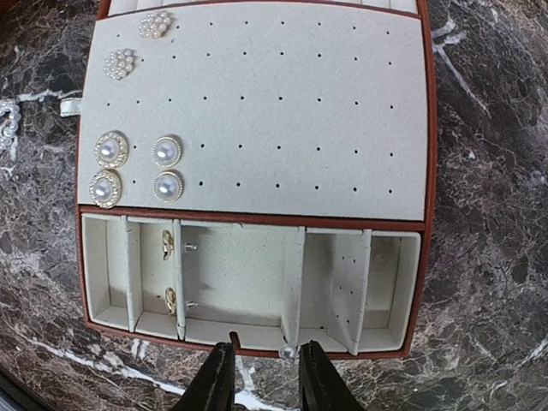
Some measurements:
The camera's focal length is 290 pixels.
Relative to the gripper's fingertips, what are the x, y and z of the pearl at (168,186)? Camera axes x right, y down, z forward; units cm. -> (-3.8, -5.9, 1.4)
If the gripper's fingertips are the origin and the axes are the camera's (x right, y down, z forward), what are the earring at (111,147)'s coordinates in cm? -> (-6.3, -7.6, 1.3)
